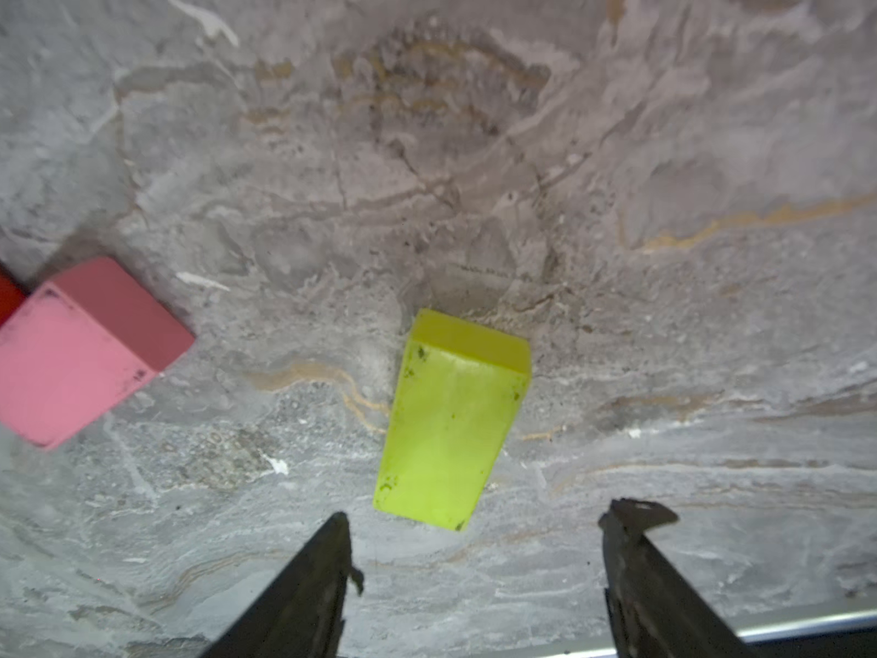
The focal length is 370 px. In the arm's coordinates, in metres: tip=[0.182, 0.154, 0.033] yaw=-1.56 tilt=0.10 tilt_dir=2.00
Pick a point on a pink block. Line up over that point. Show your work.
Pink block: pixel (70, 352)
Going straight down, the gripper lands at: (485, 504)
Error right in the image ≈ -0.102 m
Error up in the image ≈ 0.041 m
Image right, in the arm's axes = (cos(yaw), sin(yaw)) = (cos(-1.56), sin(-1.56)) = (0.011, -1.000)
Image up, in the arm's axes = (-sin(yaw), cos(yaw)) = (1.000, 0.011)
Move = error right * image right + error up * image up = -0.102 * (0.011, -1.000) + 0.041 * (1.000, 0.011) = (0.040, 0.102) m
Target = tip + move = (0.182, 0.154) + (0.040, 0.102) = (0.222, 0.256) m
Length of the move = sqrt(0.040^2 + 0.102^2) = 0.110 m
Already lined up (within 0.02 m)? 0.110 >= 0.02, so no
